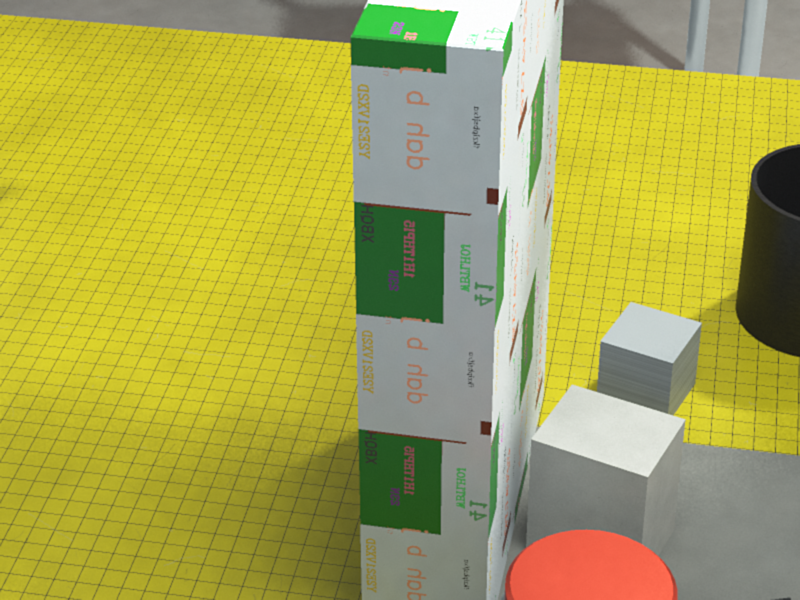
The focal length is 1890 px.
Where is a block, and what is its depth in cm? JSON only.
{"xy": [605, 470], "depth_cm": 86.5}
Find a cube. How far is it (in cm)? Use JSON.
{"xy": [649, 358], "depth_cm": 98.4}
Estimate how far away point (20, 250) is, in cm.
114.2
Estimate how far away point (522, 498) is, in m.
0.949
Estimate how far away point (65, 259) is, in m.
1.133
